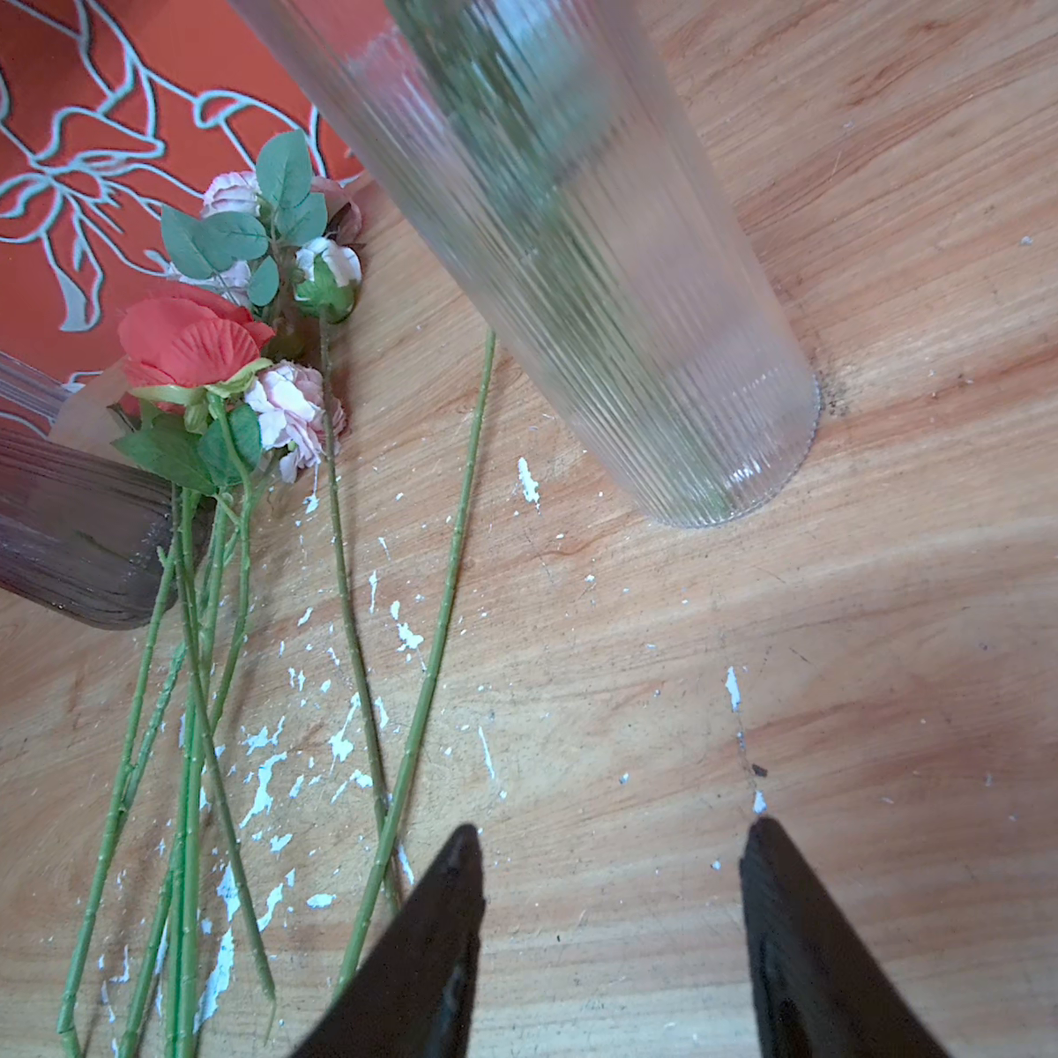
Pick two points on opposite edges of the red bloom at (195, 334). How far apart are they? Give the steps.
True size ~ 5.6 cm
Edge pixels: (188, 286), (204, 384)
Size in pixels = sqrt((204 - 188)**2 + (384 - 286)**2) = 99 px
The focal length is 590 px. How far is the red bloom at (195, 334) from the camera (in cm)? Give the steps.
Distance = focal length * true size / size in pixels = 590 * 5.6 / 99 = 33.4 cm
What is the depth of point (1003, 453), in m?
0.188
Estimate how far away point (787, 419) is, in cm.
21.0
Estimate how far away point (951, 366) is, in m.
0.208
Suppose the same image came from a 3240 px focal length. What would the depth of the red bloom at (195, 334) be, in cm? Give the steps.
Distance = focal length * true size / size in pixels = 3240 * 5.6 / 99 = 183.3 cm
